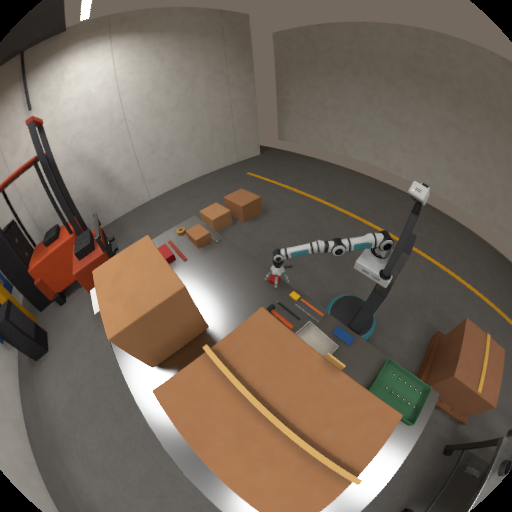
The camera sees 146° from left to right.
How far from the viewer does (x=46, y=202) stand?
2609 millimetres

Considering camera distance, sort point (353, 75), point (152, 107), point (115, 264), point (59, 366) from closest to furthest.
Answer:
point (115, 264), point (59, 366), point (152, 107), point (353, 75)

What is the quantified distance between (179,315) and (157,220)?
3.502m

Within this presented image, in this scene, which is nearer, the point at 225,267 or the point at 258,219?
the point at 225,267

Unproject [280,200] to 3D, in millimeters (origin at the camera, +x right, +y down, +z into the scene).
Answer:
(506, -1145, 4023)

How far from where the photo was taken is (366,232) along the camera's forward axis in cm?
315.6

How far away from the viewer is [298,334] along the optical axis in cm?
120.2

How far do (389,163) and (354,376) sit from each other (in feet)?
22.334

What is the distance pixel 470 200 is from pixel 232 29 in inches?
336.13

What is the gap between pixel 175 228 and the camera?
2.130 m

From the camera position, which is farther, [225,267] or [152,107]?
[152,107]

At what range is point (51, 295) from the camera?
7.155 ft

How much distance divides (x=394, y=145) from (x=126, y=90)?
7.510 metres

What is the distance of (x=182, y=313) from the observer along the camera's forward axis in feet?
3.361

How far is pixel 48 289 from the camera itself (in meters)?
2.109

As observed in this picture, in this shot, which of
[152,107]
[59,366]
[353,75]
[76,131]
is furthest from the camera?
[353,75]

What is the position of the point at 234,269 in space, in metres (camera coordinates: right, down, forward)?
(-0.176, 0.111, 1.641)

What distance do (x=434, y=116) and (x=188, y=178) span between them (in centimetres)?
747.7

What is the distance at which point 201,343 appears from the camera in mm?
1199

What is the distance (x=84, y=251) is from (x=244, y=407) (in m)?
2.762

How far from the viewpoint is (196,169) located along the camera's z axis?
5.185 m

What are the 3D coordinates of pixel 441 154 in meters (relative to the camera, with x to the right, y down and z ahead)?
(5.438, -2.975, 3.542)

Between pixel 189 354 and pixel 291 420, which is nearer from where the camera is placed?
pixel 291 420
